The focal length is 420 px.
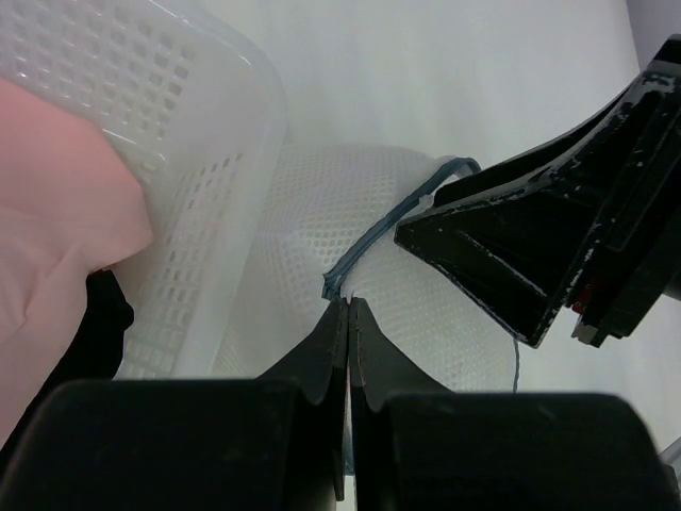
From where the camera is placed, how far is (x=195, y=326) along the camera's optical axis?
17.9 cm

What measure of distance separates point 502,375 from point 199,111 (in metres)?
0.223

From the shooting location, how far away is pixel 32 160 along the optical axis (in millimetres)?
226

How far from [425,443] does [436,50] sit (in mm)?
457

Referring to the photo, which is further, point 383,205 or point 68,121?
point 68,121

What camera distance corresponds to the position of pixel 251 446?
31mm

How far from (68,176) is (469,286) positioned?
0.743ft

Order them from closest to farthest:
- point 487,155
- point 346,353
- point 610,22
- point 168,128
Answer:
point 346,353
point 168,128
point 487,155
point 610,22

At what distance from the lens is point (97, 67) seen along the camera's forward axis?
8.55 inches

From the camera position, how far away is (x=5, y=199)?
215 millimetres

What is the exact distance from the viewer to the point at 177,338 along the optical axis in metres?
0.185

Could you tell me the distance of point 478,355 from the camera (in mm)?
216

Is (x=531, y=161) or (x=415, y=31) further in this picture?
(x=415, y=31)

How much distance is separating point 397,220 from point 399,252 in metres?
0.016

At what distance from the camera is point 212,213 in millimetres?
209

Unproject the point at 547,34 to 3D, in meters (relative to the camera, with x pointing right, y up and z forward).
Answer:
(0.258, 0.284, 0.527)

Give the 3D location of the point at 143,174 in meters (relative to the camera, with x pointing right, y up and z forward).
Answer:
(-0.130, 0.053, 0.265)

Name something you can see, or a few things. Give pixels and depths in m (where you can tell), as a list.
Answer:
- pink cloth (53,213): 0.220 m
- clear bin (214,139)
